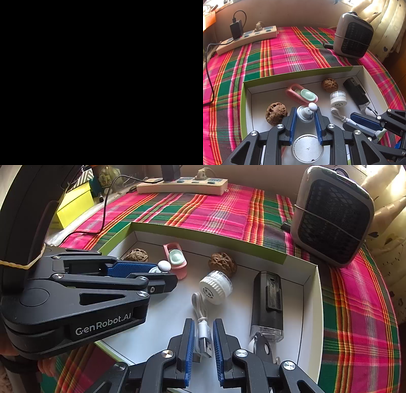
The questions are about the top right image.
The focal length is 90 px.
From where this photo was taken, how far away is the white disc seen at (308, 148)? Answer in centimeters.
7.1
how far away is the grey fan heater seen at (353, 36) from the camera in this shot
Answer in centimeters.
17.8
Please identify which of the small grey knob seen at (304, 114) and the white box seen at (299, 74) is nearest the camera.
small grey knob
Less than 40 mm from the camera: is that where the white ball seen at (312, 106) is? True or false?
False.
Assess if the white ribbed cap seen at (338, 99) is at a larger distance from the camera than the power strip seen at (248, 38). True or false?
False.
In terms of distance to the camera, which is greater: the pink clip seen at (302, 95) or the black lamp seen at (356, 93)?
black lamp
